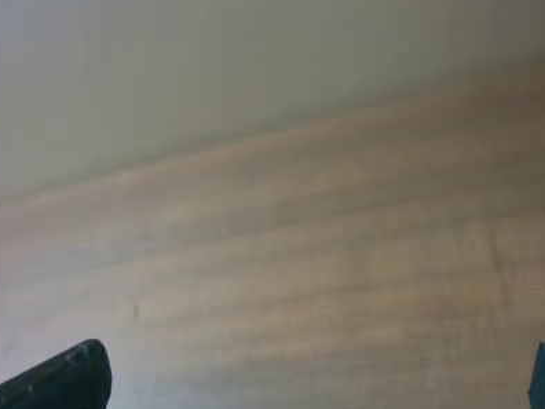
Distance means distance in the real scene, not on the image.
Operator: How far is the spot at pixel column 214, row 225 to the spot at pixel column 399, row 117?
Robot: 26.1cm
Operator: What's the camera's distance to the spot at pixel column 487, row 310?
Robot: 28.0cm
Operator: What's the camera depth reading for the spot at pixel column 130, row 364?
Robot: 36.8cm
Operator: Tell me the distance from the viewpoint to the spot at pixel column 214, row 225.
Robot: 49.1cm
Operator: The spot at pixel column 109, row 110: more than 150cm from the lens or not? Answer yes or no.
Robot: No
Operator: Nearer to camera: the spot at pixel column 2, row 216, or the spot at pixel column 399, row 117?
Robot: The spot at pixel column 399, row 117
